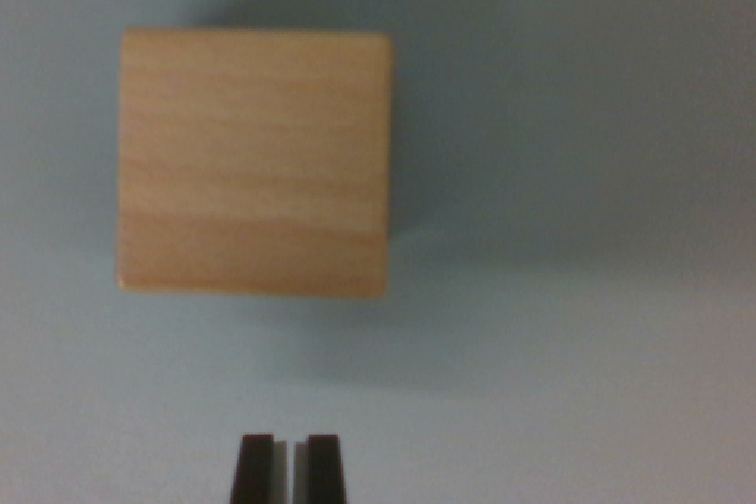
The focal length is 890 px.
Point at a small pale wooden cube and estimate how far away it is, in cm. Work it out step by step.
Pixel: (252, 131)
Edges: (121, 158), (387, 165)
Span in pixels = √((387 − 121)² + (165 − 158)²) = 266 px
True span ≈ 4.4 cm
Depth = focal length × true span ÷ span in pixels = 890 × 4.4 ÷ 266 = 14.7 cm
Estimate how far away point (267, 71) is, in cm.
14.5
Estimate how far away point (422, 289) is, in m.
0.190
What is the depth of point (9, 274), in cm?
19.1
